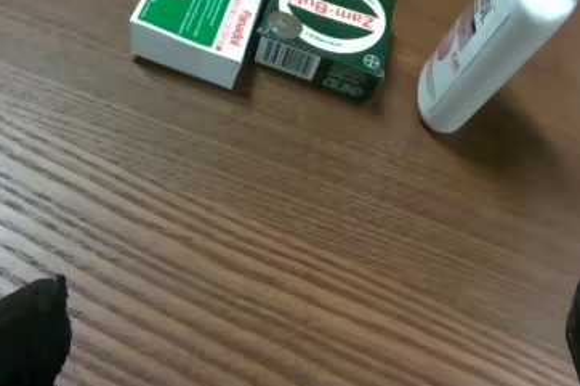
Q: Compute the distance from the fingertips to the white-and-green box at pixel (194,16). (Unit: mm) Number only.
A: 170
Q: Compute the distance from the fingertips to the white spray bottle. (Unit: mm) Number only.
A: 154
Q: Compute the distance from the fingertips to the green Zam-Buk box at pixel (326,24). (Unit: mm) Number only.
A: 182
